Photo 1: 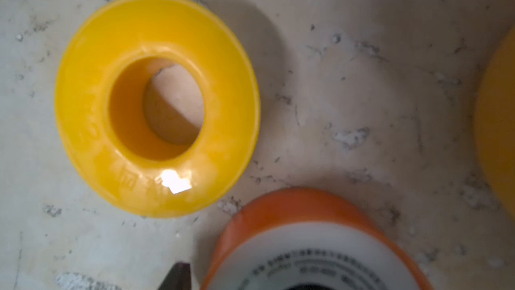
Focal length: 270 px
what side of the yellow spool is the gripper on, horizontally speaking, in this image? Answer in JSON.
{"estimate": "right"}
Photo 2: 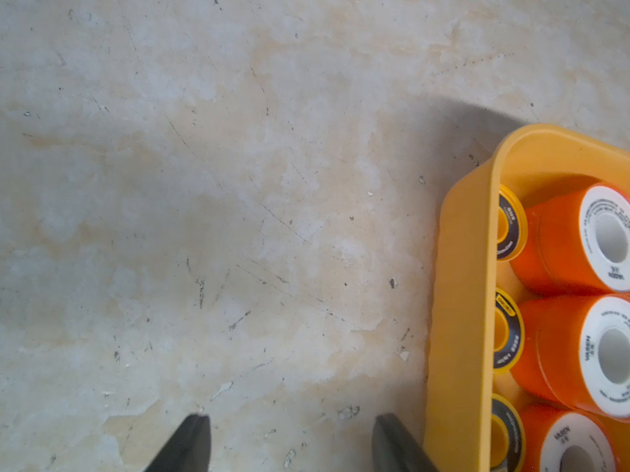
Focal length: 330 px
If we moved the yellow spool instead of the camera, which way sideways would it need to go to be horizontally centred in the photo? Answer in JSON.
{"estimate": "left"}
